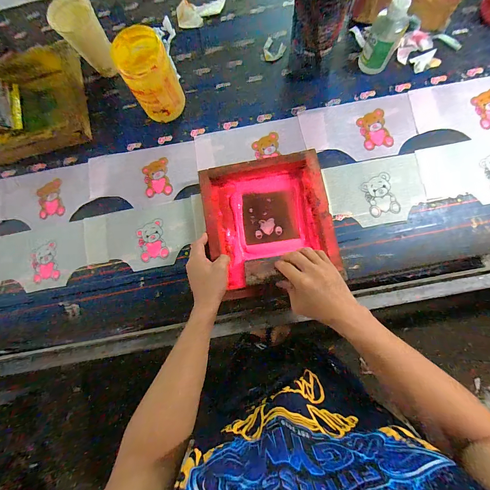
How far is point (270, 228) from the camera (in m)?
0.476
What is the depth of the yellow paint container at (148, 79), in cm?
51.0
